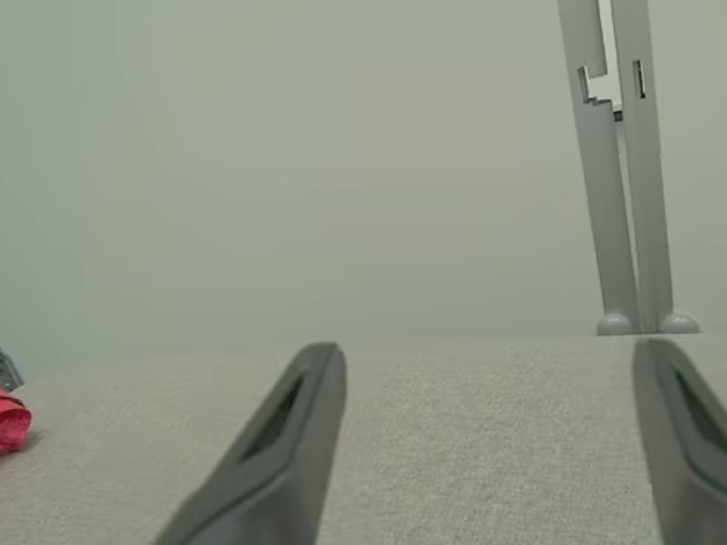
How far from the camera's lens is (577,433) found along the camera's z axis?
1.196ft

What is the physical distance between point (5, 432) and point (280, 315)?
47.5cm

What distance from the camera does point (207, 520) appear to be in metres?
0.080

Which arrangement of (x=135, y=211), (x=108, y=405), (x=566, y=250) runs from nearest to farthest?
(x=108, y=405), (x=566, y=250), (x=135, y=211)

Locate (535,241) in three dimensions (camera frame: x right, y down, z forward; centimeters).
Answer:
(18.9, -3.4, 78.4)

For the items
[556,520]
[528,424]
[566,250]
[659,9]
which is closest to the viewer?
[556,520]

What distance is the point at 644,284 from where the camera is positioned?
0.745 m

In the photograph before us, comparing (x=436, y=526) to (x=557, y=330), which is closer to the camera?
(x=436, y=526)

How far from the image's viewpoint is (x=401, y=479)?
369mm

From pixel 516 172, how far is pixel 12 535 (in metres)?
0.554

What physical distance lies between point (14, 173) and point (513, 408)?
2.965 ft

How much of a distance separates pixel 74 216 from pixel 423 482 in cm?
84.1

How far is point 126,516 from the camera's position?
0.411 metres

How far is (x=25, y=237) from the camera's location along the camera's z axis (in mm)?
1124

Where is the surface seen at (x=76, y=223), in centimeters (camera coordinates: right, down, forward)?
(-39.3, -6.6, 106.9)

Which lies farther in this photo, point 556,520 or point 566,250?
point 566,250

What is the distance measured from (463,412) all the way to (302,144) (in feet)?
1.705

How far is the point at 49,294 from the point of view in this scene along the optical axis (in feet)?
3.778

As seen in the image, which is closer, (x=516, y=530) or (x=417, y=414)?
(x=516, y=530)

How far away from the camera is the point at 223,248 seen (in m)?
0.976

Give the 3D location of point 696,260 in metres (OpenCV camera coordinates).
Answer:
(0.340, -0.013, 0.709)

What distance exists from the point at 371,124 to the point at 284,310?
0.945ft

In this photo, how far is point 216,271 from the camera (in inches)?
39.19
